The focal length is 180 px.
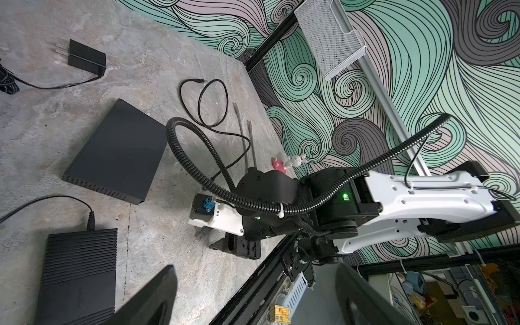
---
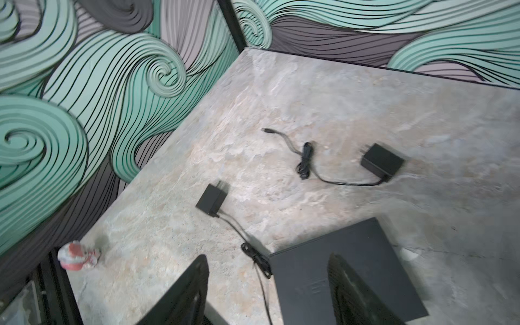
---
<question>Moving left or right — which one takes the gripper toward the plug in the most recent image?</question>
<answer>right</answer>
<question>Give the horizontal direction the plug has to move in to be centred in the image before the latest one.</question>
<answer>right</answer>
